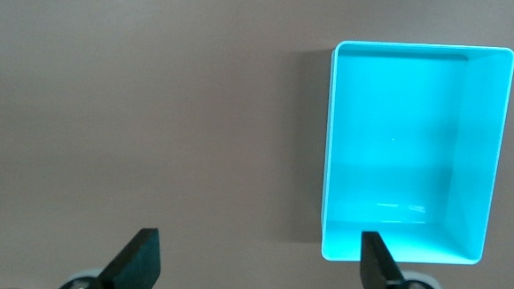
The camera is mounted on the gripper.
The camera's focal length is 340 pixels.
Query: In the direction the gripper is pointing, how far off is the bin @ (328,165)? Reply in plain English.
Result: Ignoring sideways offset, the bin @ (328,165) is ahead of the fingertips along the tool axis by 315 millimeters.
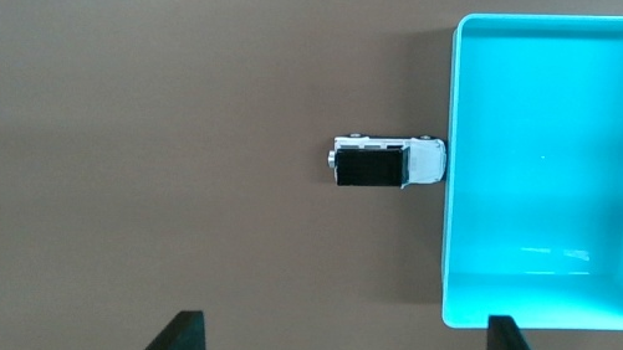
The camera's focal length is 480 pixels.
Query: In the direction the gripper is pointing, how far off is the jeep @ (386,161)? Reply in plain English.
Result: Ignoring sideways offset, the jeep @ (386,161) is ahead of the fingertips along the tool axis by 355 millimeters.
